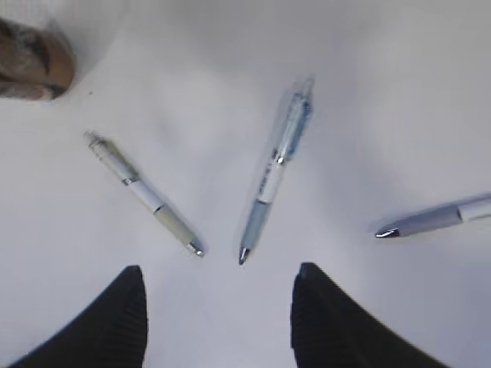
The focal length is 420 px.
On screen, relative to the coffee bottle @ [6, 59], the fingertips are lower.
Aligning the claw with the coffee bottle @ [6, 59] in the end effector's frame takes 0.145 meters left and 0.033 meters up.
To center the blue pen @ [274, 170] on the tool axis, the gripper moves 0.048 meters right and 0.047 meters down.
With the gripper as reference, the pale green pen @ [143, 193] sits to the left.
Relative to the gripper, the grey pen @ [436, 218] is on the right.
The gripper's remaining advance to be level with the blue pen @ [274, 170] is 0.196 meters.
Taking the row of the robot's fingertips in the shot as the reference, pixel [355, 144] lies above it.
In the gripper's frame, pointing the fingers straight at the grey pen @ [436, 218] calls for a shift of 0.153 meters right and 0.065 meters down.
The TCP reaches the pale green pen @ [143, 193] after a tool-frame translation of 0.058 meters left, 0.078 meters down and 0.224 meters forward.
